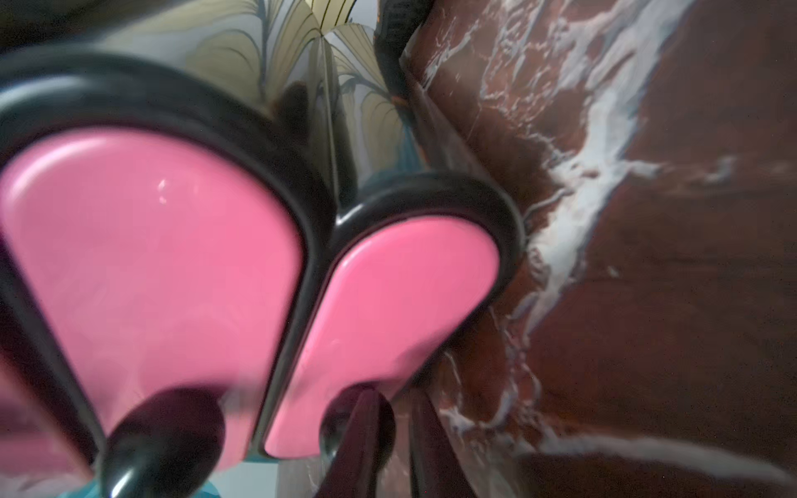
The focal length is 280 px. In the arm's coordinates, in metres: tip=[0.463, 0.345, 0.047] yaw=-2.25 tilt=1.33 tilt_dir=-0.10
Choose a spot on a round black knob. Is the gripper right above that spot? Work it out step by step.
Round black knob: pixel (159, 459)
Spot straight below the gripper: (460, 405)
Error right in the picture ≈ -0.010 m
Error up in the picture ≈ -0.013 m
Picture right, in the arm's axes = (cos(yaw), sin(yaw)) = (cos(-2.25), sin(-2.25)) = (-0.628, -0.778)
Picture up, in the arm's axes = (-sin(yaw), cos(yaw)) = (0.778, -0.628)
Move = error right × picture right + error up × picture up = -0.010 × (-0.628, -0.778) + (-0.013) × (0.778, -0.628) = (-0.004, 0.016) m
New position = tip + move = (0.463, 0.345) + (-0.004, 0.016) = (0.459, 0.361) m
Length of the move = √((-0.004)² + 0.016²) = 0.016 m
Lined up (within 0.02 m)? 0.016 < 0.02, so yes
